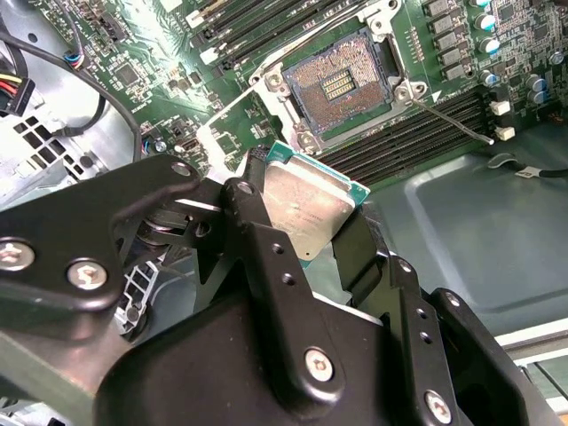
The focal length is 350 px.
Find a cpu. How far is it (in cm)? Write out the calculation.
Location: (306, 212)
Edges: (266, 166), (339, 228)
Apparent size = √((339 - 266)² + (228 - 166)²) = 96 px
Real size ≈ 4.2 cm
Distance from the camera = focal length · real size / apparent size = 350 · 4.2 / 96 = 15.3 cm
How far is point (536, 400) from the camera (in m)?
0.087
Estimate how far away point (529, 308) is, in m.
0.167
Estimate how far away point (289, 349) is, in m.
0.065
